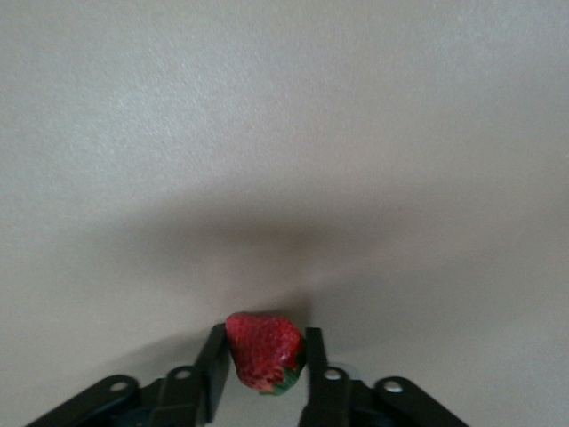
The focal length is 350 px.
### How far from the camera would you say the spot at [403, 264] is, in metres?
0.161 m.

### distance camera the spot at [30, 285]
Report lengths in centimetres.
13.8 cm.

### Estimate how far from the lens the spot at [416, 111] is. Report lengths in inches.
6.0 in.

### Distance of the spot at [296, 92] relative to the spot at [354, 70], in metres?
0.027 m.

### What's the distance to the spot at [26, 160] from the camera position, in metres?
0.132 m.

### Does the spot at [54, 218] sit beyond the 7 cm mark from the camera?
Yes.

